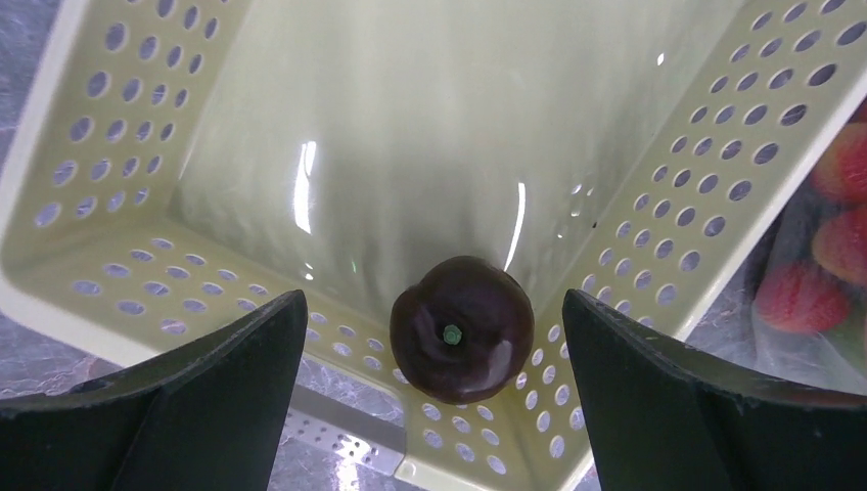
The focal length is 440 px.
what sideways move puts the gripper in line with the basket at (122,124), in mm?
Left 105 mm.
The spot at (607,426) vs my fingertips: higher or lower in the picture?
Lower.
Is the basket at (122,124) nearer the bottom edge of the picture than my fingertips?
No.
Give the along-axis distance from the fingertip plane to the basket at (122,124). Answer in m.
0.046 m.
